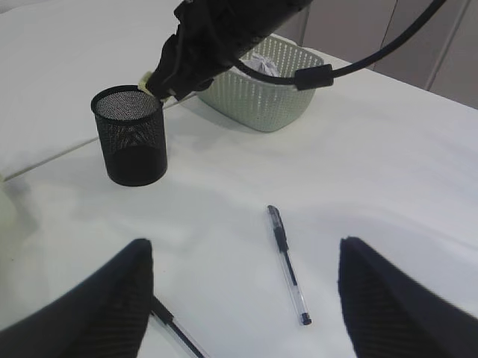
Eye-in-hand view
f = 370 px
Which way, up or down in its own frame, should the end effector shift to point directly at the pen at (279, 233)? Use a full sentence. In the tool frame, pointing straight at the pen at (279, 233) requires the gripper to move down.
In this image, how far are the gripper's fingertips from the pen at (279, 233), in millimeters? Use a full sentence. The pen at (279, 233) lies roughly 316 millimeters from the fingertips.
